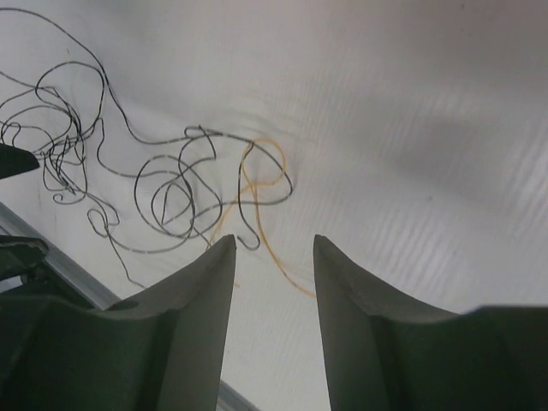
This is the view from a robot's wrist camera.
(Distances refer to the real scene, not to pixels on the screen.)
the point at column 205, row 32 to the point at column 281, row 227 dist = 16.5 centimetres
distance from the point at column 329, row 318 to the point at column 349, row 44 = 17.3 centimetres
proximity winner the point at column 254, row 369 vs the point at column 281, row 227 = the point at column 281, row 227
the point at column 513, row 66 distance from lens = 16.9 centimetres
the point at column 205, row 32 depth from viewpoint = 26.0 centimetres
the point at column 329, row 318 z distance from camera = 11.1 centimetres
